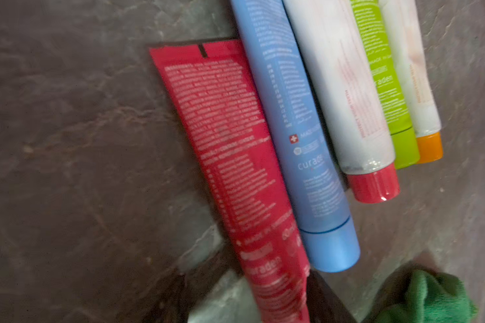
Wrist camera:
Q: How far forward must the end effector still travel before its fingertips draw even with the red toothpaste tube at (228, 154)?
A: 2.2 cm forward.
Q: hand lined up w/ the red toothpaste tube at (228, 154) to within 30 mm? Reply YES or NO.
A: NO
